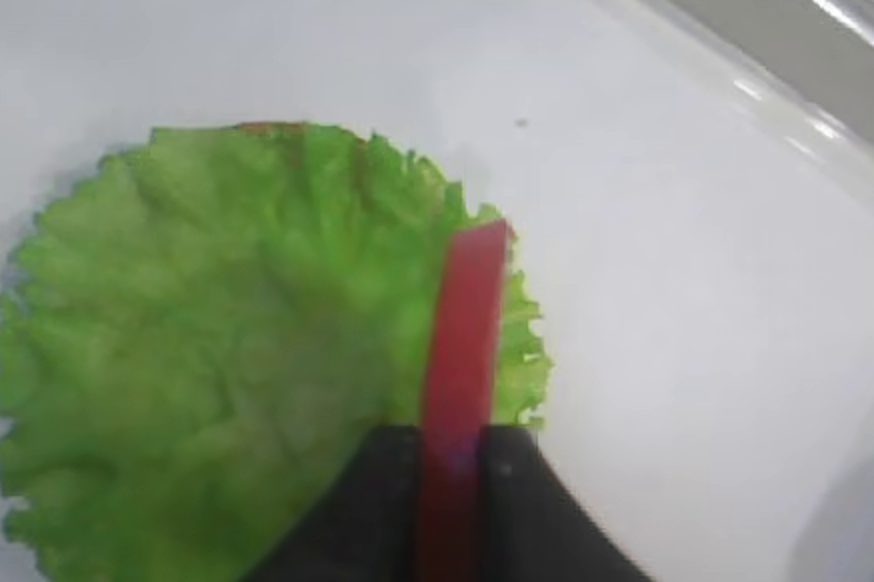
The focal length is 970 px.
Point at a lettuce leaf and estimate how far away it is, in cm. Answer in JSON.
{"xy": [207, 391], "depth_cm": 20.4}
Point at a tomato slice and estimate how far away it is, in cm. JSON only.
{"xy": [459, 451], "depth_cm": 11.5}
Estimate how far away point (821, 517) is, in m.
0.252
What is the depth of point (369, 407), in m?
0.210
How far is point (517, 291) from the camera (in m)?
0.217
